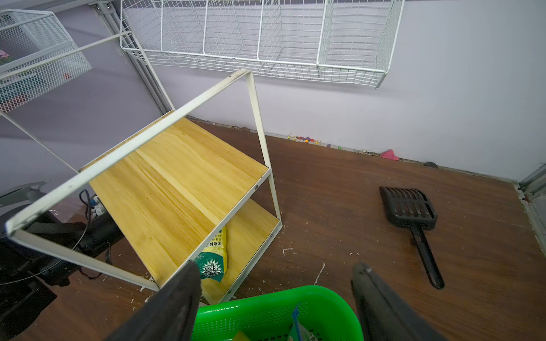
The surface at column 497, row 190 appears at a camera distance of 48.4 cm.
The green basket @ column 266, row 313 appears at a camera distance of 31.1 cm.
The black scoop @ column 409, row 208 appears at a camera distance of 43.8 cm.
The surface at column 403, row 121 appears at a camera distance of 51.1 cm.
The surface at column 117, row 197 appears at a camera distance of 30.2 cm.
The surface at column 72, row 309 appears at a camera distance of 39.8 cm.
